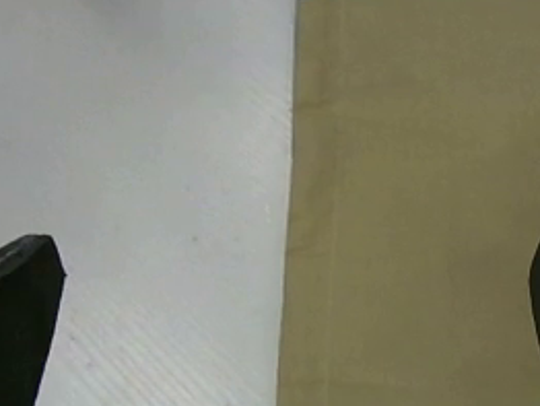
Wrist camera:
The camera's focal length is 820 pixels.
the spot at (273, 157) depth (centimeters): 38
the spot at (5, 285) depth (centimeters): 13
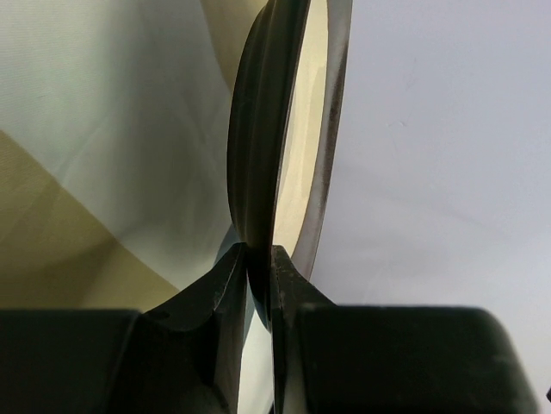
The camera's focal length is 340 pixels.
the spot at (367, 240) depth (centimeters): 64
the spot at (195, 62) depth (centimeters): 18
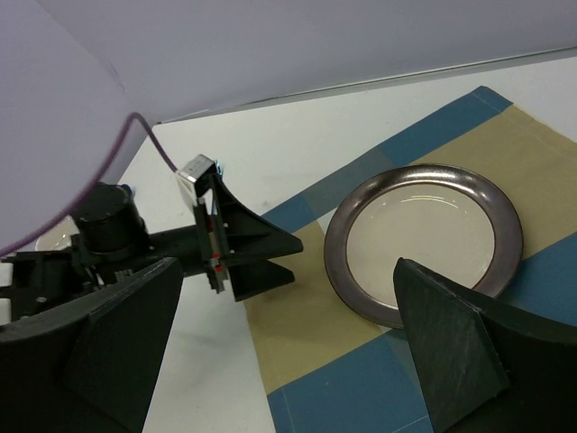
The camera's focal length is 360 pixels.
the spot at (328, 183) depth (centimeters): 56
the spot at (270, 118) depth (centimeters): 74
